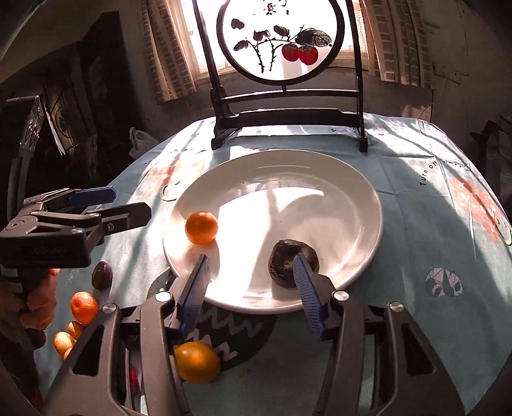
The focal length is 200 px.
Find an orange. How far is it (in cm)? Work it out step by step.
Location: (201, 226)
Opposite edges: (201, 211), (201, 244)
Apparent size = 244 − 211 = 33 px
Physical size ≈ 3.7 cm
Depth = focal length × physical size ÷ apparent size = 200 × 3.7 ÷ 33 = 22.4 cm
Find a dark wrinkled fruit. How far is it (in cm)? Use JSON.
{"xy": [102, 275], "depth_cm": 19.7}
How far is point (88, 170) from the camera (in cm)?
141.3
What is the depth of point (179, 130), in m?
1.294
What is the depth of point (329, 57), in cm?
27.8
